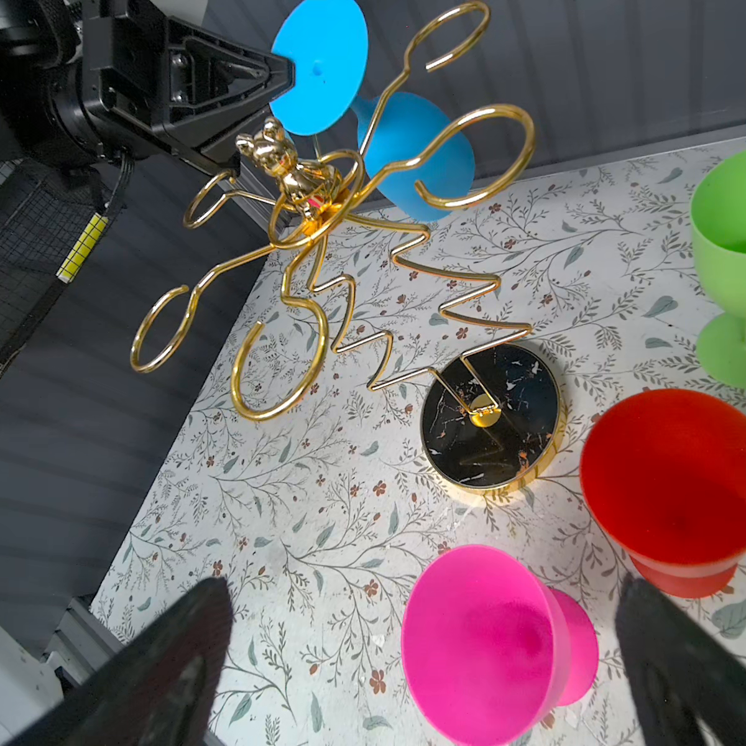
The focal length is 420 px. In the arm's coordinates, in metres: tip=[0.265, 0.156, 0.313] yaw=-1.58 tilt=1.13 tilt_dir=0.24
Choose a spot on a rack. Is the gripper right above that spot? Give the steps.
Rack: pixel (485, 423)
Where the gripper would land: (614, 657)
Error right in the image ≈ -0.078 m
Error up in the image ≈ 0.187 m
Image right, in the arm's axes = (cos(yaw), sin(yaw)) = (cos(-1.58), sin(-1.58)) = (-0.009, -1.000)
Image up, in the arm's axes = (-sin(yaw), cos(yaw)) = (1.000, -0.009)
Move = error right × image right + error up × image up = -0.078 × (-0.009, -1.000) + 0.187 × (1.000, -0.009) = (0.188, 0.076) m
New position = tip + move = (0.265, 0.156) + (0.188, 0.076) = (0.453, 0.232) m
Length of the move = √(0.188² + 0.076²) = 0.203 m
Lined up (within 0.02 m)? 0.203 ≥ 0.02, so no
